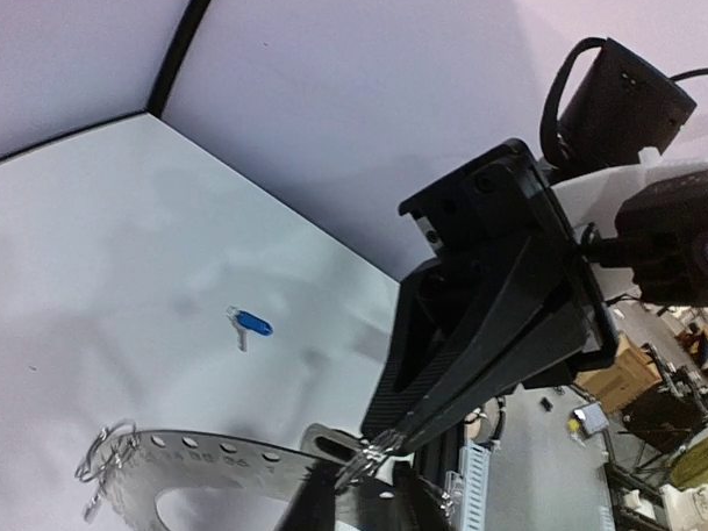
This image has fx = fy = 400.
### What depth would a depth sensor at the camera report for the spot at pixel (277, 508)?
Approximately 32.9 cm.

### Pick the farther one: the spot at pixel (572, 31) or the spot at pixel (483, 253).
The spot at pixel (572, 31).

### Can you tell how far the spot at pixel (214, 100) is from the camera?
Approximately 72.6 cm.

